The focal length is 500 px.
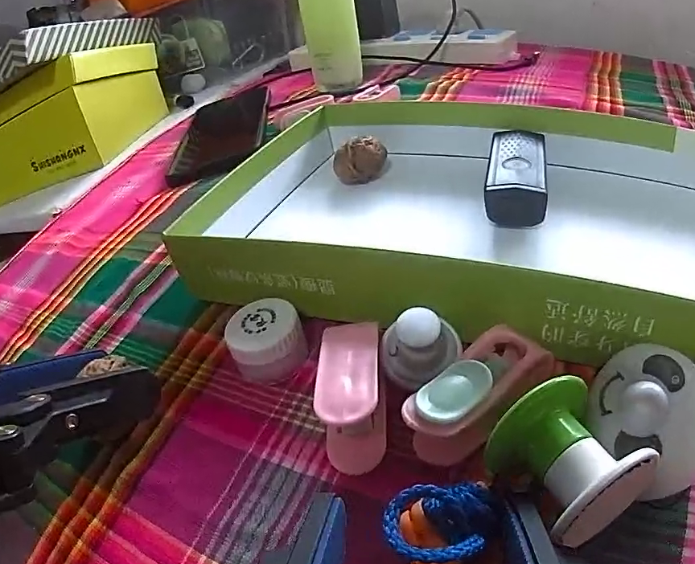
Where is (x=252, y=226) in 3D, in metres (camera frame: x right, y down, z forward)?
(-0.049, -0.029, 0.252)

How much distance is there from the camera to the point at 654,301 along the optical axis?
0.381 ft

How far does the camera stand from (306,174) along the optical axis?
0.288 meters

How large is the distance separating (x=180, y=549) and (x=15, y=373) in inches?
3.80

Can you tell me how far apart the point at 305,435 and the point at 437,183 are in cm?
15.5

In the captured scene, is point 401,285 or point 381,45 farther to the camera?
point 381,45

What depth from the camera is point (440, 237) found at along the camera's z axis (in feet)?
0.702

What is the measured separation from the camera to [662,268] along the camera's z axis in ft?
0.565

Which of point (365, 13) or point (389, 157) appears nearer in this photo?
point (389, 157)

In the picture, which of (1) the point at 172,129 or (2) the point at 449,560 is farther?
(1) the point at 172,129

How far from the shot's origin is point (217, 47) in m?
0.600

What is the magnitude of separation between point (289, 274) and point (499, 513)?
0.109 m

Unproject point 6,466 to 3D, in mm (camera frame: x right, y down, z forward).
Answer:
(-81, 37, 90)

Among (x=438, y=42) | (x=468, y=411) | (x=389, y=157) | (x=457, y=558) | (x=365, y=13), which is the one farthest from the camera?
(x=365, y=13)

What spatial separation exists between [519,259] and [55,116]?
47.2 cm

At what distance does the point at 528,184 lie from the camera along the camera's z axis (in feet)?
0.643

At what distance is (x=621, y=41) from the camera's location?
1.699 feet

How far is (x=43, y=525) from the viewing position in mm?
142

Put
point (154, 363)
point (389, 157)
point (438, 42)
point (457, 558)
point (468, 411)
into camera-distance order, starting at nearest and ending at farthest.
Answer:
point (457, 558) → point (468, 411) → point (154, 363) → point (389, 157) → point (438, 42)

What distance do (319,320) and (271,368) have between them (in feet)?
0.110

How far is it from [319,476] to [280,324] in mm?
53

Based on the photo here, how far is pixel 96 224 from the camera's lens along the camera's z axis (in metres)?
0.335

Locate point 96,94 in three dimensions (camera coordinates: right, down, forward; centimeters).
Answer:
(-25.9, -20.3, 43.7)
